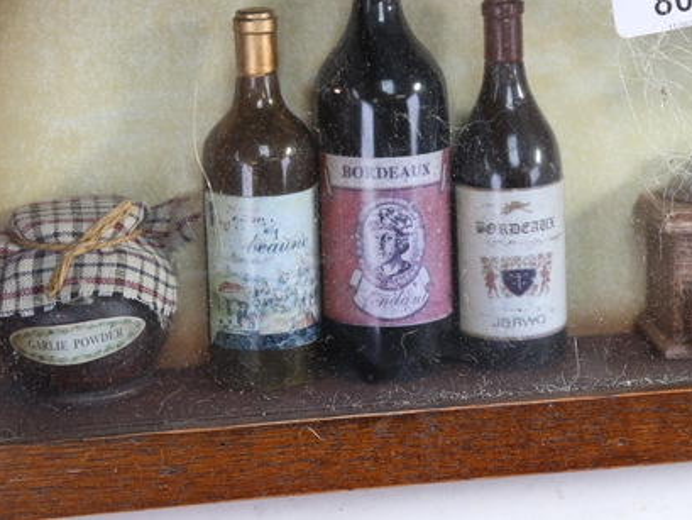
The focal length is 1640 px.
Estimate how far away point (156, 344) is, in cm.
42.7
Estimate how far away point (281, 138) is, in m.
0.421
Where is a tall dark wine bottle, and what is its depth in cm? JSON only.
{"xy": [383, 178], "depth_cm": 41.7}
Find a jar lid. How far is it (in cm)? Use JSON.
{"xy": [88, 260], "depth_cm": 42.1}
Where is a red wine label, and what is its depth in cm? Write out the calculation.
Location: (386, 239)
Endpoints: (386, 158), (386, 326)
Size in pixels = 326 - 158 = 168 px
Real size ≈ 4.3 cm
Depth = focal length × real size / size in pixels = 1640 × 4.3 / 168 = 42.0 cm
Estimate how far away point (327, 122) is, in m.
0.422
